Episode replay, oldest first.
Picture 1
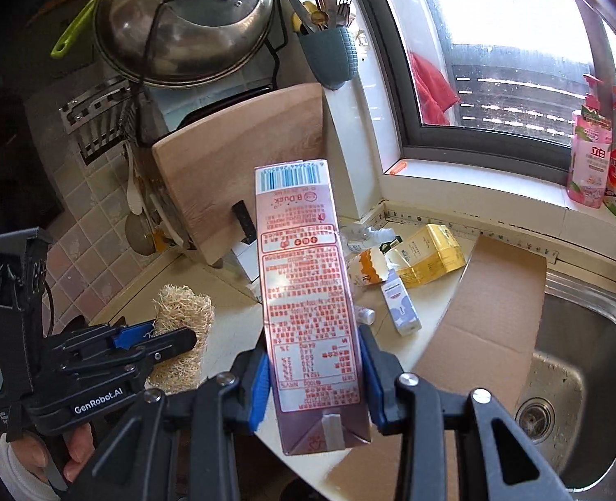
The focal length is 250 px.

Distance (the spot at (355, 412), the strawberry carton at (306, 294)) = 5.5 cm
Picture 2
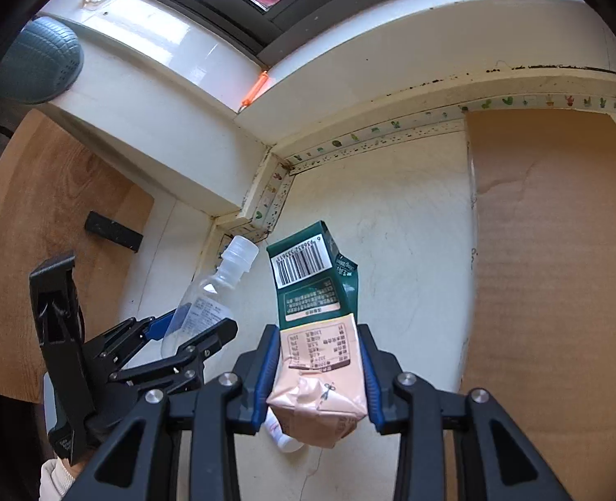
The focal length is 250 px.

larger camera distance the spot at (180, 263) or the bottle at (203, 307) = The spot at (180, 263)
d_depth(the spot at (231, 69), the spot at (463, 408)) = 21.4 cm
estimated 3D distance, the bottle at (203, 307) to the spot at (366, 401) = 14.8 cm
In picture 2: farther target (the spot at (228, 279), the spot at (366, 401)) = The spot at (228, 279)
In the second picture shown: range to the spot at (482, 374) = 10.3 cm
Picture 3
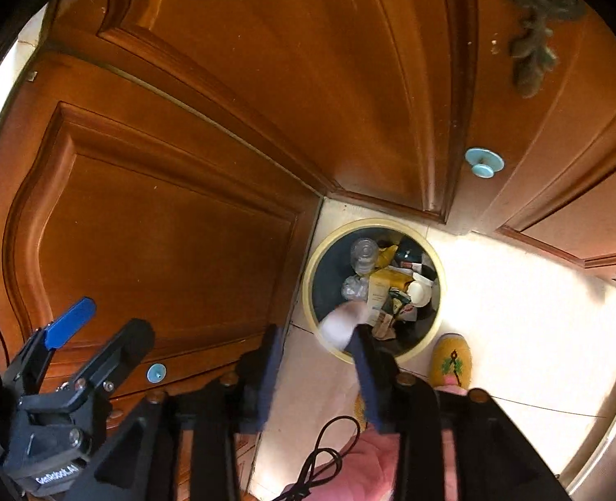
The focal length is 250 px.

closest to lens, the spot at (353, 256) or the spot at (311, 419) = The spot at (353, 256)
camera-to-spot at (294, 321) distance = 66.7 cm
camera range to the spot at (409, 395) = 6.7 cm
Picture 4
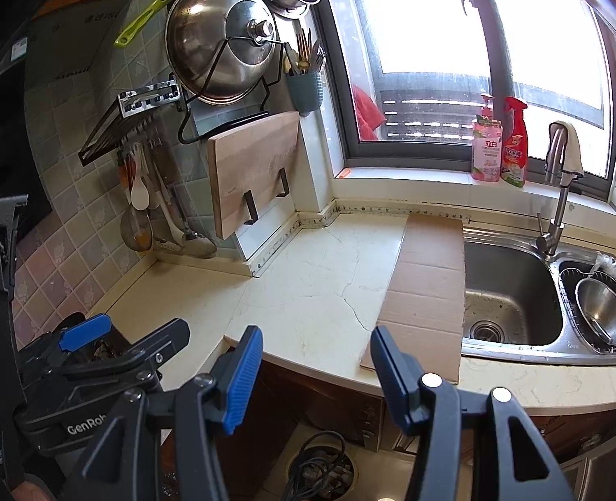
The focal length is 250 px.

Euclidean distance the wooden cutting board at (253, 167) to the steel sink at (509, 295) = 79.1 cm
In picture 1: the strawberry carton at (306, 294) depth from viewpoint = 10.7 cm
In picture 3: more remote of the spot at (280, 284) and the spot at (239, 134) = The spot at (280, 284)
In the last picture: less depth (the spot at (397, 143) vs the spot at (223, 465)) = The spot at (223, 465)
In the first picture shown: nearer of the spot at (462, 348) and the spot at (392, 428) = The spot at (392, 428)
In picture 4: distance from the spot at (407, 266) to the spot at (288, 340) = 30.3 cm
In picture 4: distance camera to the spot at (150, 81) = 39.4 cm
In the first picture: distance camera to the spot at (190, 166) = 28.4 cm
